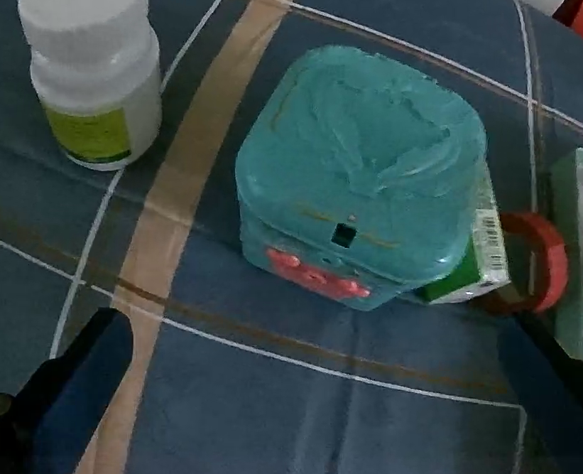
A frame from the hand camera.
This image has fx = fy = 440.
Prompt: From this vantage point, how far off is the spot at (20, 124) in mm?
Response: ~203 millimeters

Prompt: Could you estimate how far the spot at (167, 89) is from the camera in mm?
Response: ~229 millimeters

Prompt: How much distance separates the camera from the spot at (389, 168) in mm?
Response: ~136 millimeters

